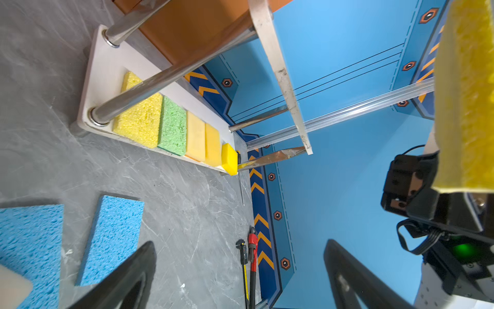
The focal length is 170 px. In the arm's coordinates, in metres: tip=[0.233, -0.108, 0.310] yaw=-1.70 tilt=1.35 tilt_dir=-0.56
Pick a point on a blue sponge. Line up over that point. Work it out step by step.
Blue sponge: at (114, 235)
Going straight down, the gripper lands at: (12, 271)
Offset right in the picture ≈ 0.091 m
Offset up in the picture ≈ 0.052 m
Picture right, in the arm's axes = (cos(yaw), sin(yaw)) = (cos(-1.70), sin(-1.70)) = (-0.129, -0.992)
Picture up, in the arm's axes = (-sin(yaw), cos(yaw)) = (0.992, -0.129)
Move = offset right · picture right + offset up · picture up = 0.091 · (-0.129, -0.992) + 0.052 · (0.992, -0.129) = (0.040, -0.097) m
Goal = tip + move = (0.233, -0.108) + (0.040, -0.097) = (0.273, -0.205) m
Length of the move = √(0.040² + (-0.097)²) = 0.105 m
Lined up to begin with (within 0.02 m)? 0.105 ≥ 0.02, so no
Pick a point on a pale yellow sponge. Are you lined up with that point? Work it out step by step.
Pale yellow sponge: at (196, 127)
Going straight down, the gripper lands at: (12, 271)
Offset right in the picture ≈ 0.158 m
Offset up in the picture ≈ 0.311 m
Picture right, in the arm's axes = (cos(yaw), sin(yaw)) = (cos(-1.70), sin(-1.70)) = (-0.129, -0.992)
Picture up, in the arm's axes = (-sin(yaw), cos(yaw)) = (0.992, -0.129)
Move = offset right · picture right + offset up · picture up = 0.158 · (-0.129, -0.992) + 0.311 · (0.992, -0.129) = (0.288, -0.197) m
Goal = tip + move = (0.233, -0.108) + (0.288, -0.197) = (0.521, -0.305) m
Length of the move = √(0.288² + (-0.197)²) = 0.349 m
Lined up (within 0.02 m)? 0.349 ≥ 0.02, so no
